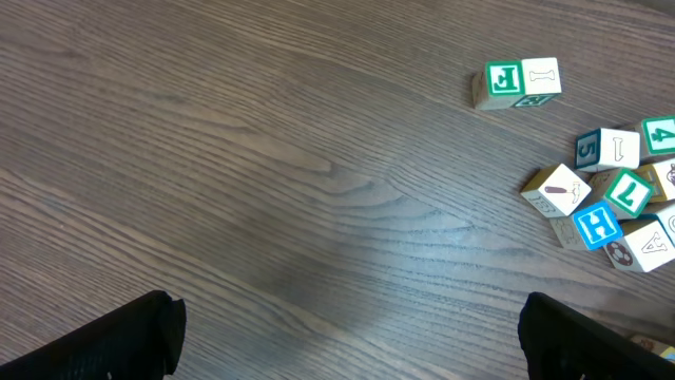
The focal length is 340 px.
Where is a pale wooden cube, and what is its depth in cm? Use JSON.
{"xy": [556, 190], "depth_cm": 26.5}
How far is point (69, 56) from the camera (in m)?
0.317
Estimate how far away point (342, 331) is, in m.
0.281
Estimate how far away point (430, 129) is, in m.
0.303
